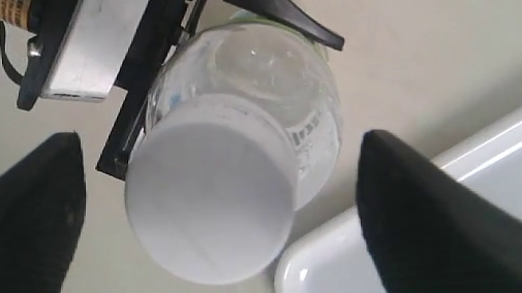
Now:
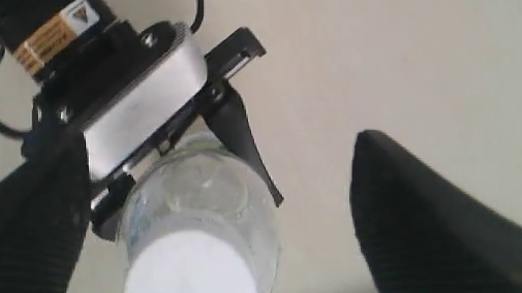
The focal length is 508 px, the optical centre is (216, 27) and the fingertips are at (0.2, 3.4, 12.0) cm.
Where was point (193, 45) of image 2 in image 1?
out of view
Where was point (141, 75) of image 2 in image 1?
out of view
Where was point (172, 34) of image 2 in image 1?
out of view
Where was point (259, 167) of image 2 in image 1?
[300, 18]
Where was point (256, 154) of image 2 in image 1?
[291, 5]
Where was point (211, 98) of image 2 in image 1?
out of view
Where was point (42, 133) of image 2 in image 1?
[28, 76]
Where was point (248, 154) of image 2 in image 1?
[279, 10]
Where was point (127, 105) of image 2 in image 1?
[90, 11]
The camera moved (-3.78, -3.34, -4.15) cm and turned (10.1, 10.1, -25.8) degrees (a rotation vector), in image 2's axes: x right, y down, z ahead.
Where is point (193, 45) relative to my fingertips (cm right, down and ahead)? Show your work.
In image 1: out of view, so can't triangulate
Estimated depth ≈ 22.4 cm
Right of the camera = (x - centre x) × depth / focal length = (193 - 216) × 22.4 / 508 = -1.0 cm
Down from the camera = (y - centre y) × depth / focal length = (45 - 27) × 22.4 / 508 = 0.8 cm
From the fingertips = (right, down, depth) - fingertips = (-1.0, 0.8, 22.4) - (0.2, 3.4, 12.0) = (-1.2, -2.6, 10.4) cm
Between the fingers? no
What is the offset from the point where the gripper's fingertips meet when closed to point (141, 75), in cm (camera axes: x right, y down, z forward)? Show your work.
In image 1: out of view, so can't triangulate
Estimated depth ≈ 21.5 cm
Right of the camera = (x - centre x) × depth / focal length = (141 - 216) × 21.5 / 508 = -3.2 cm
Down from the camera = (y - centre y) × depth / focal length = (75 - 27) × 21.5 / 508 = 2.0 cm
From the fingertips = (right, down, depth) - fingertips = (-3.2, 2.0, 21.5) - (0.2, 3.4, 12.0) = (-3.4, -1.4, 9.5) cm
Between the fingers? no
